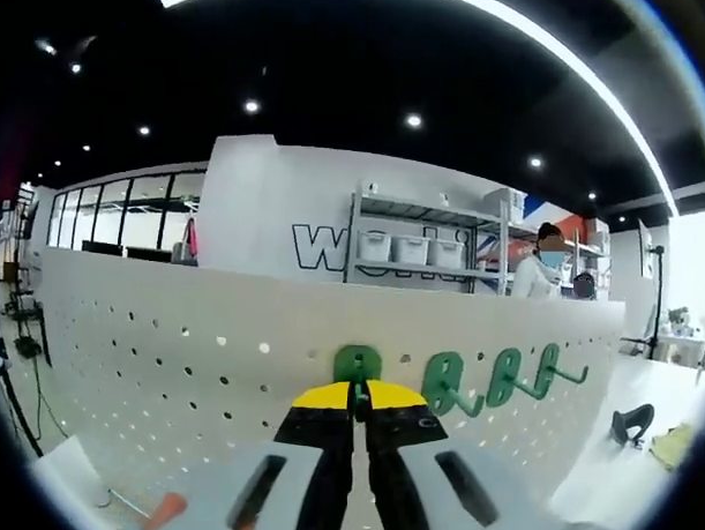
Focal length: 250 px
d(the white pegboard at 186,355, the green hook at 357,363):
0.1 m
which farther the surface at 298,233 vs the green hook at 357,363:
The surface at 298,233
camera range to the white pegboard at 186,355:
0.1 m
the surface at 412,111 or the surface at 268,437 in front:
The surface at 268,437
